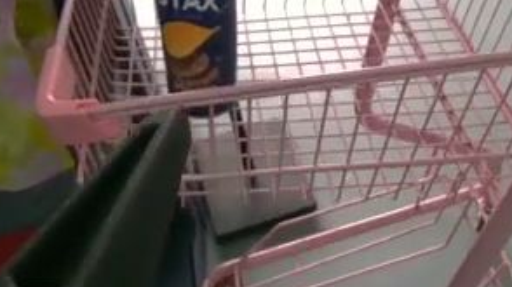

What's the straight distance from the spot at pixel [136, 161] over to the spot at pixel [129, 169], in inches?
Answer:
0.1 inches
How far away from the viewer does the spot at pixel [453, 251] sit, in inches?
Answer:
42.5 inches
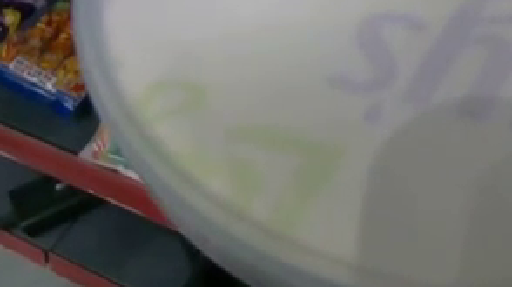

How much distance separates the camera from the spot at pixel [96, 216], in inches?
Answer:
46.2 inches
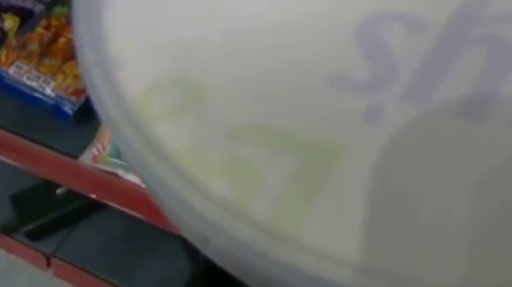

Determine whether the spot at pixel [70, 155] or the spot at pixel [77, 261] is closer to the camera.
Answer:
the spot at pixel [70, 155]
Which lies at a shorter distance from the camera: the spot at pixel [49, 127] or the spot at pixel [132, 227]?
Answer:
the spot at pixel [49, 127]
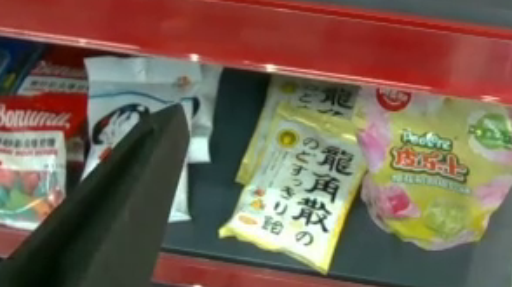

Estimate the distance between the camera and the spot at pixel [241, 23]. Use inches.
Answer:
11.8 inches
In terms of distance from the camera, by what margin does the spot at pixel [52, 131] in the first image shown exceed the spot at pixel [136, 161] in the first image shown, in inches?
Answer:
11.6 inches
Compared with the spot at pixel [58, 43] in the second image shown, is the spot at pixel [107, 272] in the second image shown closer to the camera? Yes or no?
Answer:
no
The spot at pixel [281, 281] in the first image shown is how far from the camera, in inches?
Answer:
41.9 inches
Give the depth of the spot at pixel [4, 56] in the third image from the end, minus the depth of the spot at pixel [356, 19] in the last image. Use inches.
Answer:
21.4 inches
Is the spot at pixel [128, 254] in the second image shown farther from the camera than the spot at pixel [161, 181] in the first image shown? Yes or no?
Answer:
yes
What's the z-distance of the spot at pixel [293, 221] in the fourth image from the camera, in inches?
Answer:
25.4 inches
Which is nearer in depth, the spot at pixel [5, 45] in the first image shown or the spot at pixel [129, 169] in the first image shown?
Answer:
the spot at pixel [129, 169] in the first image shown
